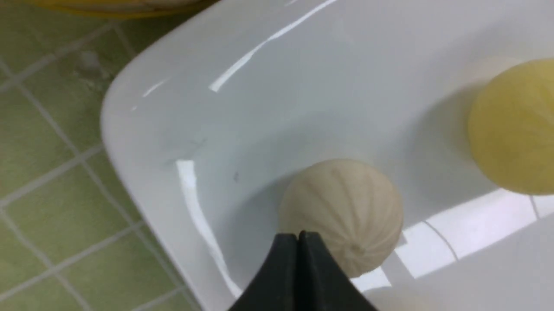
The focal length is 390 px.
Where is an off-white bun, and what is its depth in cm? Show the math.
Location: (341, 203)
Opposite edges: (295, 177), (395, 245)
Apparent size = √((395 − 295)² + (245 − 177)²) = 121 px
True size ≈ 4.9 cm
Distance = focal length × true size ÷ apparent size = 390 × 4.9 ÷ 121 = 15.8 cm
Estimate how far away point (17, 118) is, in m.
0.18
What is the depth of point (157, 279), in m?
0.20
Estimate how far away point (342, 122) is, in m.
0.18
